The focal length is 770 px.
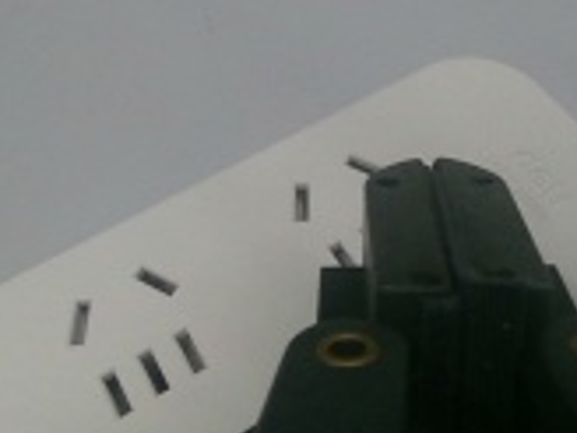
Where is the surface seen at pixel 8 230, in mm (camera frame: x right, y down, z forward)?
(-62, 3, 175)

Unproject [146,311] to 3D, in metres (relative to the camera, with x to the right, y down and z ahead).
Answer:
(-0.023, 0.015, 0.128)

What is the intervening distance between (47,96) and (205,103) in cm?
4.0

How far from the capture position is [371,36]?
0.194 meters

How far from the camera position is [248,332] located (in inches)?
4.89

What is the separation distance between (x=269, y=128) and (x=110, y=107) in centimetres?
4.0

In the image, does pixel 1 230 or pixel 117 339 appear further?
pixel 1 230

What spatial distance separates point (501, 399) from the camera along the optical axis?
0.077m

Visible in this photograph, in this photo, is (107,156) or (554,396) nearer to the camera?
(554,396)

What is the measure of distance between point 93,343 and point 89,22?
10.8 centimetres

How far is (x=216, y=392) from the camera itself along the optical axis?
0.120m

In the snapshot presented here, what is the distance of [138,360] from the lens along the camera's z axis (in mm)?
124

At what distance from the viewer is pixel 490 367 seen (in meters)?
0.076

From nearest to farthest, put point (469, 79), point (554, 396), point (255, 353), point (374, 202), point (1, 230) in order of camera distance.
point (554, 396) < point (374, 202) < point (255, 353) < point (469, 79) < point (1, 230)

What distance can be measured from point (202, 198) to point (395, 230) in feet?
0.190

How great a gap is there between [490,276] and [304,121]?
0.112m

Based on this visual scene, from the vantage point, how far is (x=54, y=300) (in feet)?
0.428

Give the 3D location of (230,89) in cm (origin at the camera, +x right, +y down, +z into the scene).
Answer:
(-1.4, -3.1, 18.9)

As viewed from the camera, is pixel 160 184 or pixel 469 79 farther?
pixel 160 184

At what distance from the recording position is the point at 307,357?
72 mm

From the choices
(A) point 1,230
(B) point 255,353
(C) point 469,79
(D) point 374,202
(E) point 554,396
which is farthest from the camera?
(A) point 1,230

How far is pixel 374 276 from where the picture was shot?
0.079m
